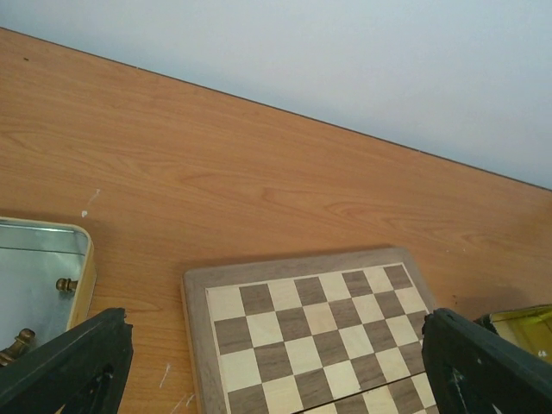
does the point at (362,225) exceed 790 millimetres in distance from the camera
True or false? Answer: false
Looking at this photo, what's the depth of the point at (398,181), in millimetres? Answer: 565 millimetres
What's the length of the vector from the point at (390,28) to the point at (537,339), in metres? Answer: 0.48 metres
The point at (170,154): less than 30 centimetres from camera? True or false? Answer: false
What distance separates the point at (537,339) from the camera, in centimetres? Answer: 45 centimetres
